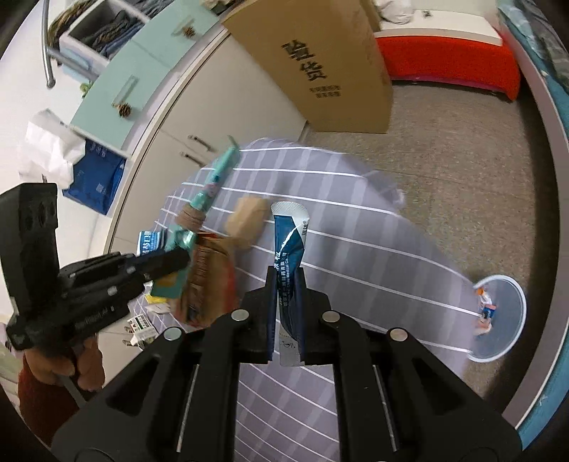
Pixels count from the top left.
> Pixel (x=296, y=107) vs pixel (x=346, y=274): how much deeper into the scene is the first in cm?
89.6
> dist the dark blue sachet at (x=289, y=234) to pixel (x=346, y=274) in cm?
9.8
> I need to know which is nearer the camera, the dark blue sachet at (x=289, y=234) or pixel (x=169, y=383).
pixel (x=169, y=383)
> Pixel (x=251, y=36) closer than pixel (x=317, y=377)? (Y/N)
N
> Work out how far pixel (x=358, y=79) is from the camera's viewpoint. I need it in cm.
72.4
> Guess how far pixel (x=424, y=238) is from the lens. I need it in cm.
16.7
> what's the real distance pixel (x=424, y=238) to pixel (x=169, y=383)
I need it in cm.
20.3
